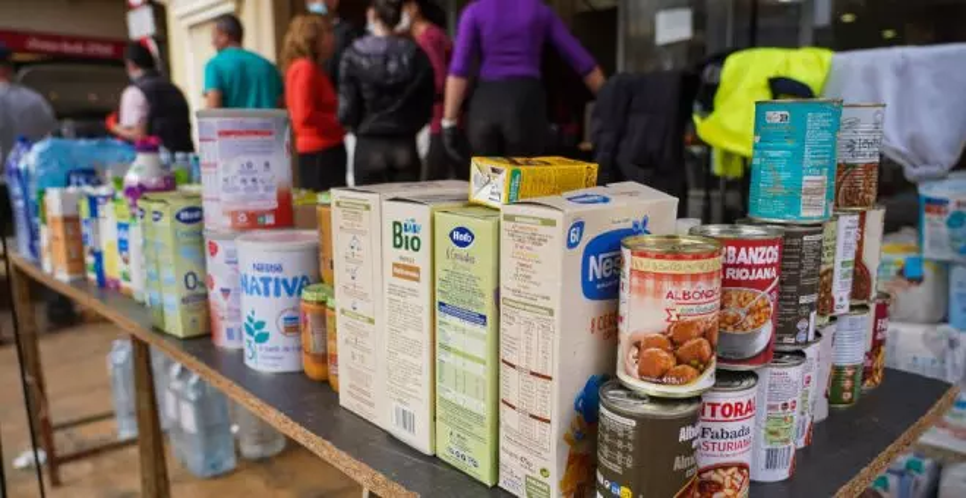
lens-to-meatball can at x=669, y=314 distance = 640 millimetres
camera depth of the white carton at x=412, y=315 = 771 millimetres
which farther the point at x=534, y=415 or the point at x=362, y=283 = the point at x=362, y=283
closer one (the point at x=392, y=279, the point at x=682, y=396) = the point at x=682, y=396
distance camera to the yellow box at x=526, y=177 = 721 millimetres
